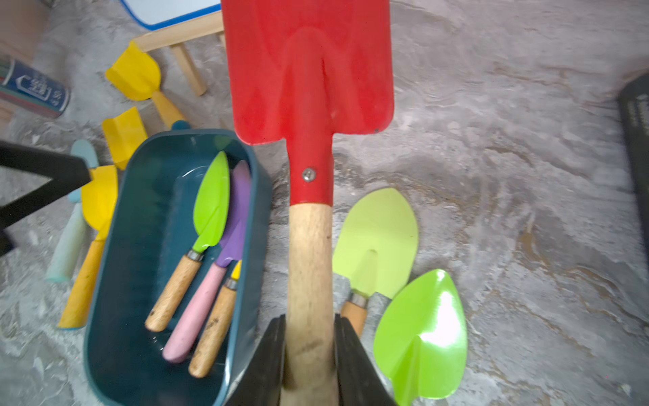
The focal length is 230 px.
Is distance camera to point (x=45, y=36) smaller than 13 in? No
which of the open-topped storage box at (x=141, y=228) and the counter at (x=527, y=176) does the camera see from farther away That's the open-topped storage box.
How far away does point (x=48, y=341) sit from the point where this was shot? It's about 320 mm away.
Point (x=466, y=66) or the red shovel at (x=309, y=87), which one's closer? Pretty sure it's the red shovel at (x=309, y=87).
